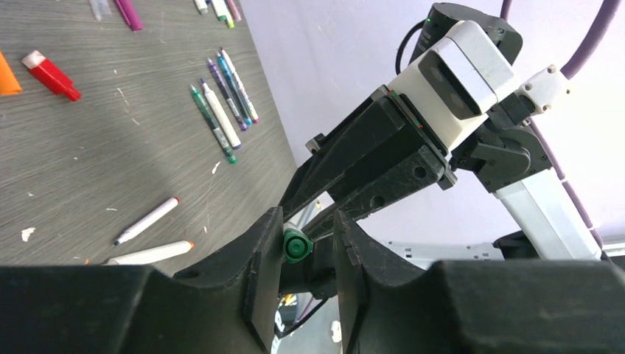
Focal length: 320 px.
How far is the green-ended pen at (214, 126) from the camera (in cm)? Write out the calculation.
Physical span: about 12.0 cm
Edge pixels: (191, 85), (235, 162)
Span in pixels = sqrt((235 - 191)^2 + (162 - 85)^2) = 89 px
Depth = focal length * physical span / span in pixels = 320 * 12.0 / 89 = 43.1 cm
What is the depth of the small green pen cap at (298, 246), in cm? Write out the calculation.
Physical span: about 1.3 cm
Edge pixels: (298, 230), (298, 261)
Span in pixels = 261 - 230 = 31 px
Depth = focal length * physical span / span in pixels = 320 * 1.3 / 31 = 13.4 cm
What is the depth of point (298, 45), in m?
0.641
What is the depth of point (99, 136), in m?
0.280
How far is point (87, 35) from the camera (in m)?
0.289
